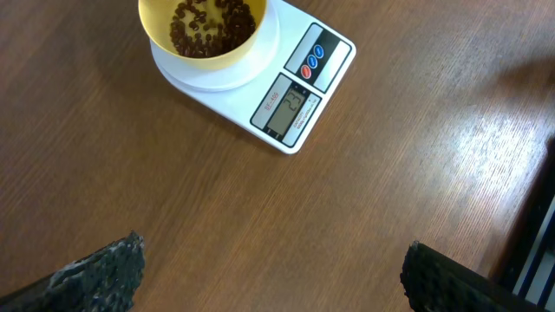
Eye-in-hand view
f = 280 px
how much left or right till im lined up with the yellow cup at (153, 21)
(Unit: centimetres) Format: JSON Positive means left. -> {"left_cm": 11.9}
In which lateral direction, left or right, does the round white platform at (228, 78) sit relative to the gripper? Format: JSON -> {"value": "left"}
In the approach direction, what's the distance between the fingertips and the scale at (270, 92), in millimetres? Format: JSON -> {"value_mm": 239}
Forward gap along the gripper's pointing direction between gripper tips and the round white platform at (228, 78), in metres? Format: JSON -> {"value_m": 0.233}
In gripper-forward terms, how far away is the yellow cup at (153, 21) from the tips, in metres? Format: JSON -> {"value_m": 0.225}
